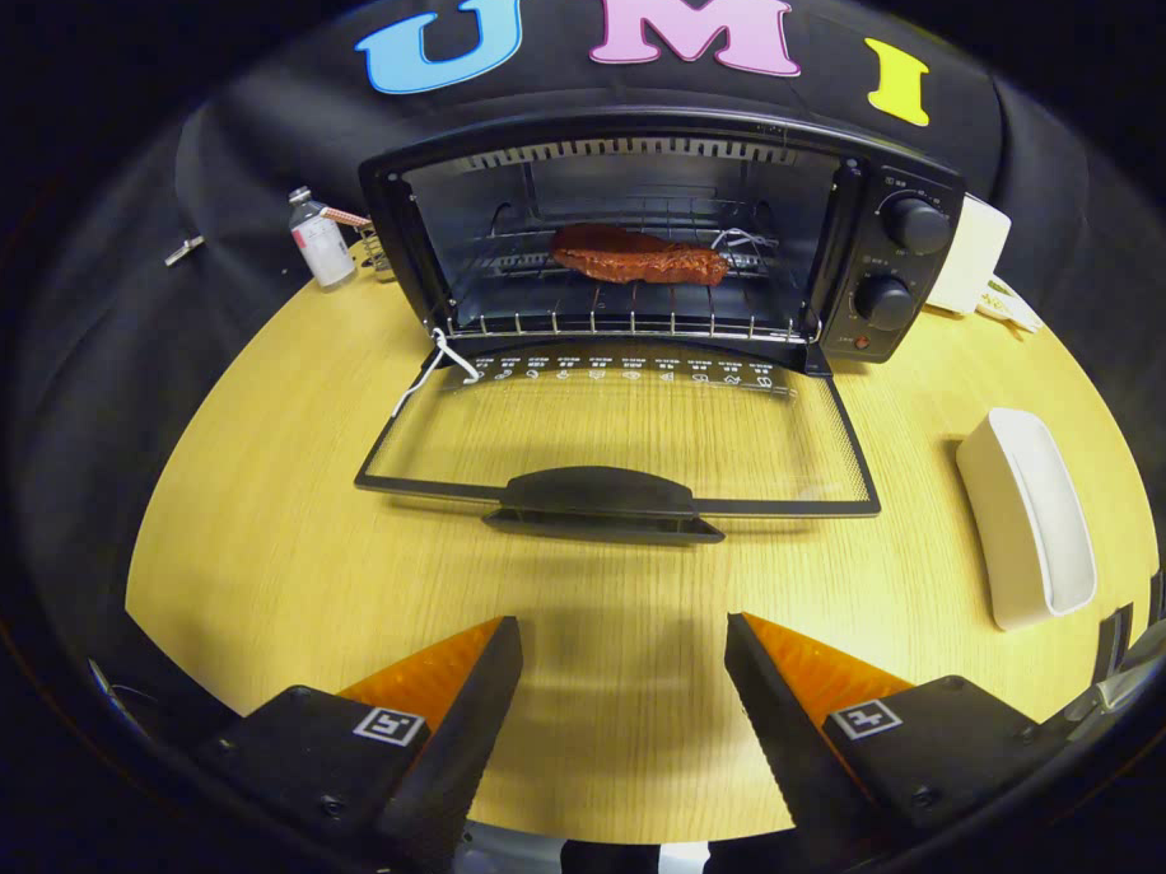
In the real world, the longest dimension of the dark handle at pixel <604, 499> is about 9.0 centimetres.
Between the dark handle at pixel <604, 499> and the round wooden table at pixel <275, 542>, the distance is 24.5 centimetres.
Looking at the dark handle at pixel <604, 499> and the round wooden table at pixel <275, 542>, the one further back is the round wooden table.
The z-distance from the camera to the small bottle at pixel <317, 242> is 33.6 centimetres.
